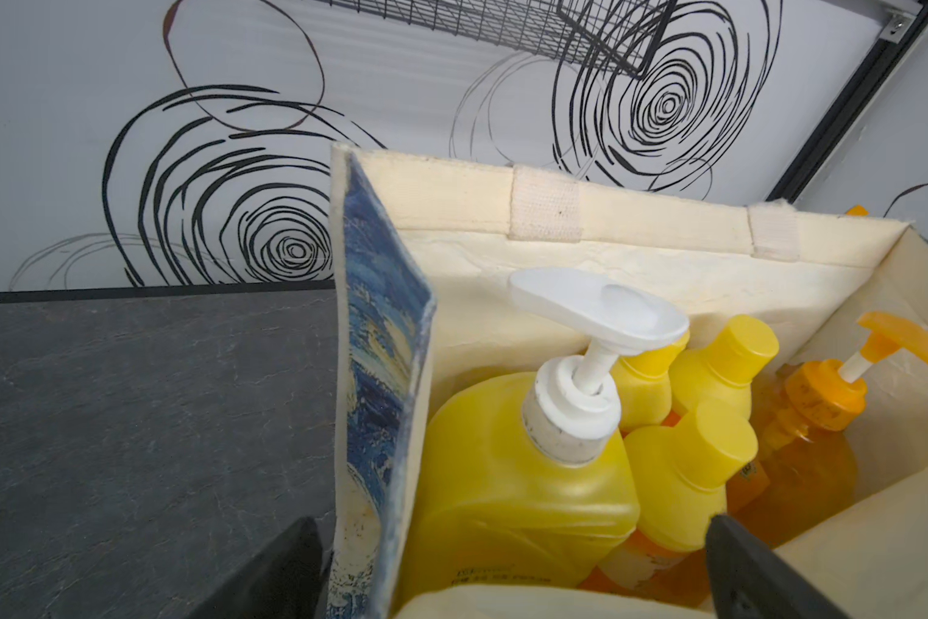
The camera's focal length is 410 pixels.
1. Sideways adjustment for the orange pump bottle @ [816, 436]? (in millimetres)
Right by 182mm
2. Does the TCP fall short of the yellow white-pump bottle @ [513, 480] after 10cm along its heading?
Nope
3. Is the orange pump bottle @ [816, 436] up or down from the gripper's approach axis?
Down
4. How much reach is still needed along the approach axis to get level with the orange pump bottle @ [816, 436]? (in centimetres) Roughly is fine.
Around 12cm
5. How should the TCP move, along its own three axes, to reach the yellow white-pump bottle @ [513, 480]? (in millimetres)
Right by 1mm, down by 41mm, forward by 48mm
